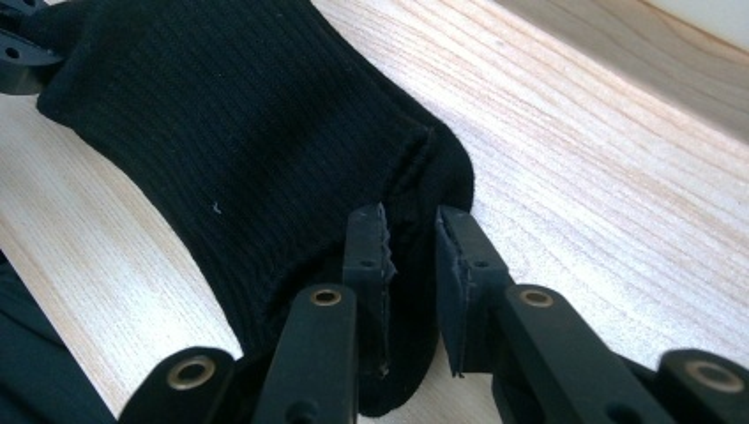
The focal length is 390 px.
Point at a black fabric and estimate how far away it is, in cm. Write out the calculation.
Location: (219, 92)
Edges: (183, 239), (378, 73)
Size in pixels = √((378 - 183)² + (239 - 73)²) = 256 px
Physical size ≈ 7.8 cm
Depth = focal length × physical size / size in pixels = 390 × 7.8 / 256 = 11.9 cm
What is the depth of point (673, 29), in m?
0.122
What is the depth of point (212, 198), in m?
0.115
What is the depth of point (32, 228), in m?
0.163
